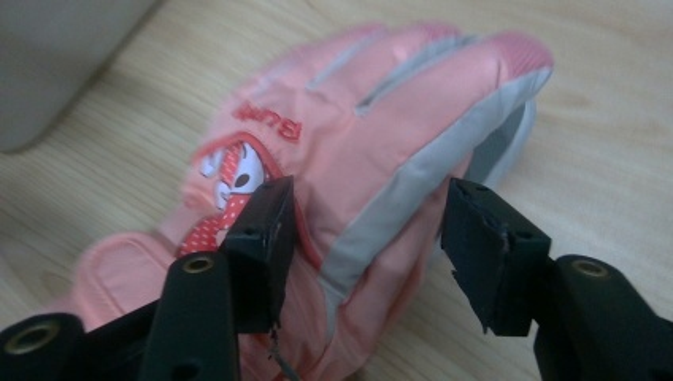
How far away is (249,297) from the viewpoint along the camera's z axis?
2.75 inches

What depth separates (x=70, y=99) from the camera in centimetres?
21.5

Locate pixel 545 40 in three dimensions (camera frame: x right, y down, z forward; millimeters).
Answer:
(123, -88, 201)

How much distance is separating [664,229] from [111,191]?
0.284m

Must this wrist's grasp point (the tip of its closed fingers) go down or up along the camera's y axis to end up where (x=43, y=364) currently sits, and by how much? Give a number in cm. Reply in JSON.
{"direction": "down", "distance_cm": 1.7}

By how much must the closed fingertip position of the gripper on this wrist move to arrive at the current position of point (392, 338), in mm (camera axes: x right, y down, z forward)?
(17, 61, 44)

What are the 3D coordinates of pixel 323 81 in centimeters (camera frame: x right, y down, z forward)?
(-0.4, -3.2, 10.1)

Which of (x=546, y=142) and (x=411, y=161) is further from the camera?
(x=546, y=142)

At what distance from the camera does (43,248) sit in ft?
0.619

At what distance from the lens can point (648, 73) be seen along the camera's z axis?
18.7 centimetres

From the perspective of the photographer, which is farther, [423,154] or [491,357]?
[491,357]

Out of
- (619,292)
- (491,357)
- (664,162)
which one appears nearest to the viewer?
(619,292)

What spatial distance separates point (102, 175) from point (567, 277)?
0.227m

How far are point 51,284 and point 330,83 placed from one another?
188 millimetres

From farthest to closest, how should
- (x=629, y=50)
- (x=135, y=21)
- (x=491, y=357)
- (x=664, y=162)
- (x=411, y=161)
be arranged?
(x=135, y=21) → (x=629, y=50) → (x=664, y=162) → (x=491, y=357) → (x=411, y=161)

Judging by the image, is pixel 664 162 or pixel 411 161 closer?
pixel 411 161

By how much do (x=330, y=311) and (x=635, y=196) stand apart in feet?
0.549

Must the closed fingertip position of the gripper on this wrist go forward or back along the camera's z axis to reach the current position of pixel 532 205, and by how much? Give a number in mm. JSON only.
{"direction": "forward", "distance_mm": 57}

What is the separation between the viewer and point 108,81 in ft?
0.733

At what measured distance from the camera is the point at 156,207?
0.190 m

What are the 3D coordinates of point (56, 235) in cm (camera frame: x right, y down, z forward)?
(-15.6, 2.5, 19.0)

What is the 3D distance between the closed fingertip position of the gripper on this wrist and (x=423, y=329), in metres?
0.078

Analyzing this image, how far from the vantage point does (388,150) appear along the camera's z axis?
8.2 centimetres

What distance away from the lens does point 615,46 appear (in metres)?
0.195

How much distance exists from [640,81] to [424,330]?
178 millimetres

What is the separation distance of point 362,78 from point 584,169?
14.3cm

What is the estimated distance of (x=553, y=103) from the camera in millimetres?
186
